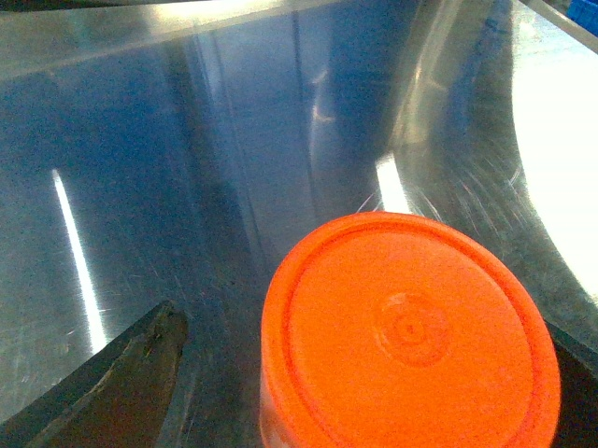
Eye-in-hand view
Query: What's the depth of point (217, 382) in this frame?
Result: The depth is 4.8 in.
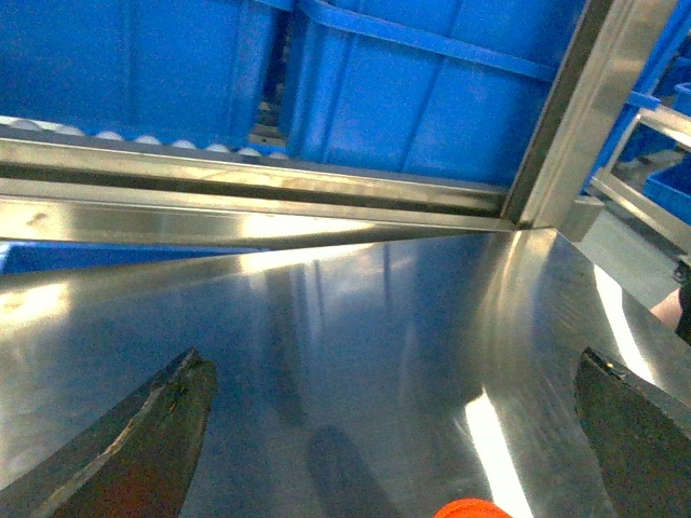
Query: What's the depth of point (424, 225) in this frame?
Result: The depth is 20.2 in.
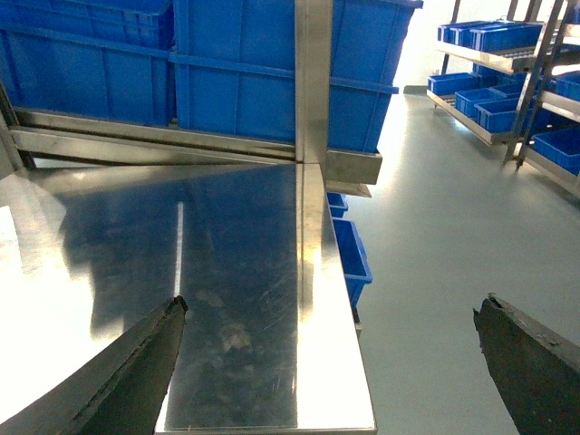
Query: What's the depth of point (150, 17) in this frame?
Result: The depth is 28.8 in.
